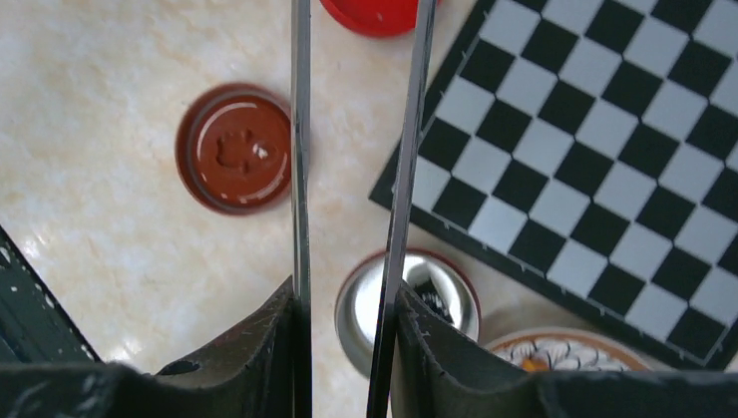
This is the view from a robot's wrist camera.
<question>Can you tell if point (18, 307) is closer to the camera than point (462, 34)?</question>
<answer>No.</answer>
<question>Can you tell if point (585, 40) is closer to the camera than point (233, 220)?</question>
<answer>Yes.</answer>
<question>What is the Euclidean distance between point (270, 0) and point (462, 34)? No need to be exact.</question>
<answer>17 centimetres.</answer>
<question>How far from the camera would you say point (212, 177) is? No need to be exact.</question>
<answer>39 centimetres.</answer>
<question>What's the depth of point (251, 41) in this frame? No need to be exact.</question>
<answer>39 centimetres.</answer>
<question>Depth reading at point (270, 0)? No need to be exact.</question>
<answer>39 centimetres.</answer>
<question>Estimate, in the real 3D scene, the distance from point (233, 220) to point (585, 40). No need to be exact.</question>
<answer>33 centimetres.</answer>
